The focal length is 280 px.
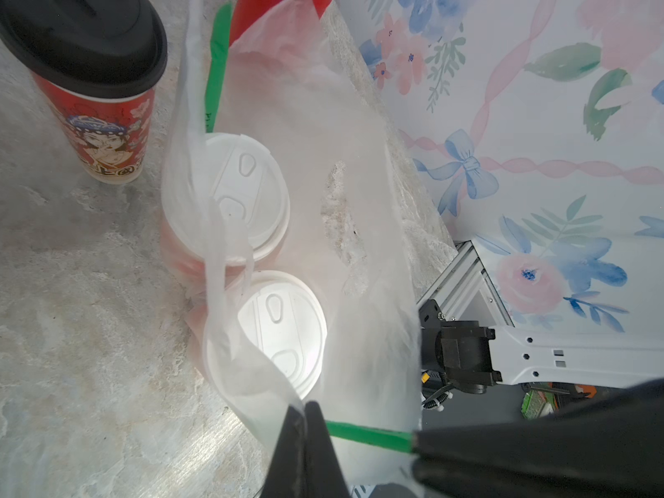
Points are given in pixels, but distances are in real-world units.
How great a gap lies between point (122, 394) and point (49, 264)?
5.45 inches

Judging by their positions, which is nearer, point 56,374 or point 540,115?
point 56,374

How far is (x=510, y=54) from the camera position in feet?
1.628

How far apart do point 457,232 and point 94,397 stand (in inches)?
28.04

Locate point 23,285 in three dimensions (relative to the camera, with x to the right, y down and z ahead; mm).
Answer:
(-285, 31, 231)

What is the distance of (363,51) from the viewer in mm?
655

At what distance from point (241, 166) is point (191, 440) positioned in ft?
0.916

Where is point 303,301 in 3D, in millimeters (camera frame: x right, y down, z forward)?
(-22, 35, 198)

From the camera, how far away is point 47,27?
137 millimetres

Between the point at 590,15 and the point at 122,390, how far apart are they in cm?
73.3

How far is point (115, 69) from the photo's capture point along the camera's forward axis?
15.7 centimetres

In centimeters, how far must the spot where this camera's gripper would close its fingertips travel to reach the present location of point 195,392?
26.5

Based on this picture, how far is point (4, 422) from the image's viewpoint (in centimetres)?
20.9

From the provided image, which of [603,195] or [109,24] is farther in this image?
[603,195]

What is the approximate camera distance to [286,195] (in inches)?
7.91

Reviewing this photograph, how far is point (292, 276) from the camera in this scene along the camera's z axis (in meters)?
0.197

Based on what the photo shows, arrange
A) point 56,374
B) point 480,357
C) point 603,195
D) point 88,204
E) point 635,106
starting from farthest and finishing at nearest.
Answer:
point 603,195, point 635,106, point 480,357, point 88,204, point 56,374

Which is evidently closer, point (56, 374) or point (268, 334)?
point (268, 334)

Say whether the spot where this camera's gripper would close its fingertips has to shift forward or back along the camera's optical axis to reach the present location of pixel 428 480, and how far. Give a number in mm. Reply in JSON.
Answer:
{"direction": "back", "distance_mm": 27}

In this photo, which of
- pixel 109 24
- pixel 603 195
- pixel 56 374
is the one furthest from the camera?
pixel 603 195

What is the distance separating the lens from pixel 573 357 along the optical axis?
315 mm

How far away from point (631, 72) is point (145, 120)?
0.613 metres

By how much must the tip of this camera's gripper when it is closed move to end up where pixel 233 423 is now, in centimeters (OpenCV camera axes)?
(-10.7, 13.6, 21.6)

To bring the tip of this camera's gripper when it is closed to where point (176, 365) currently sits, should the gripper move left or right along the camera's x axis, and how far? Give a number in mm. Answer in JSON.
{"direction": "left", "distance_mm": 162}

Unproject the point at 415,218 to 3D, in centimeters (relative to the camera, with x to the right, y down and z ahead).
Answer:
(16.6, -5.7, 58.6)

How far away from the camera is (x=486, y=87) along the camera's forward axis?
536mm

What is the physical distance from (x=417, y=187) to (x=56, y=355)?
61.2 cm
